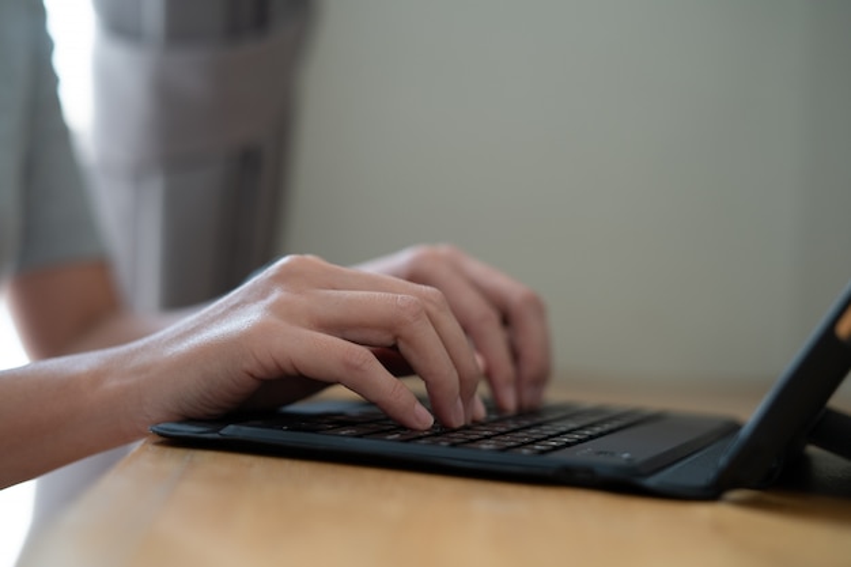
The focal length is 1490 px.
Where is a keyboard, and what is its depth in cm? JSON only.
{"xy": [480, 433], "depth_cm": 55.9}
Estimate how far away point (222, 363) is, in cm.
55.9
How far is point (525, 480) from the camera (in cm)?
50.0
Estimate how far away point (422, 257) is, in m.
0.755
